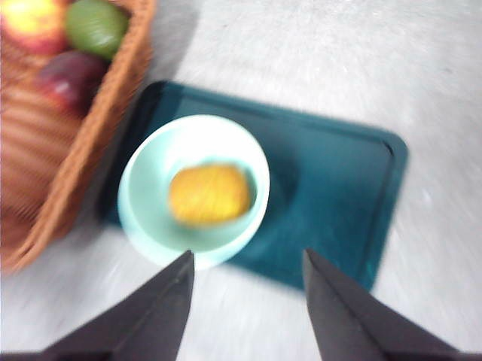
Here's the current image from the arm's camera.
| lateral correction for the tan-brown oval fruit | left by 30 mm |
